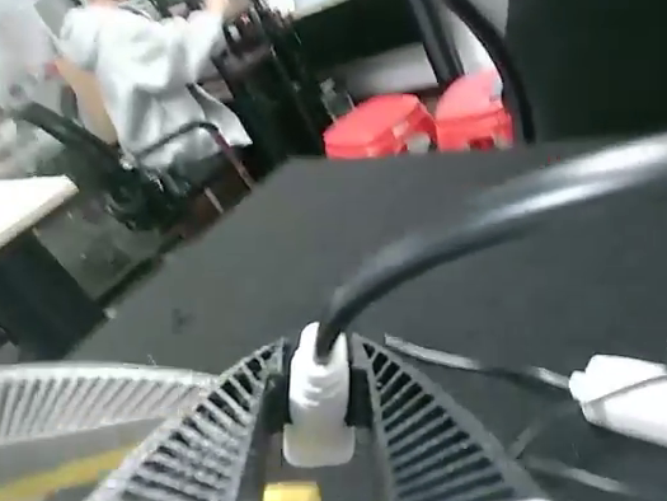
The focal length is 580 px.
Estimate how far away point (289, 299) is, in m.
0.517
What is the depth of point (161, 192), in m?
2.200
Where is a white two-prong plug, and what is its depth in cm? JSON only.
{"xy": [316, 398], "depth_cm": 11.6}
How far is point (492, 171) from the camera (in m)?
0.522
